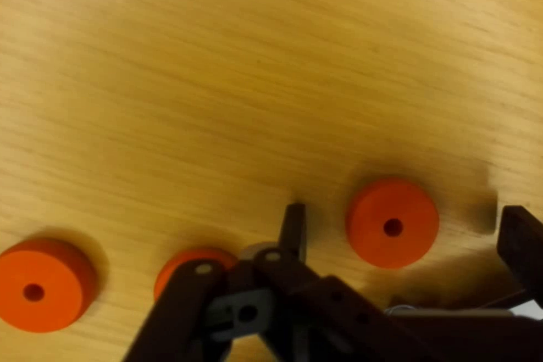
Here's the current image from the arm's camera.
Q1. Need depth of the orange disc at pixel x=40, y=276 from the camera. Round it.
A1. Maybe 6 in.

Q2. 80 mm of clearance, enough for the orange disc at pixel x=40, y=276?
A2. Yes

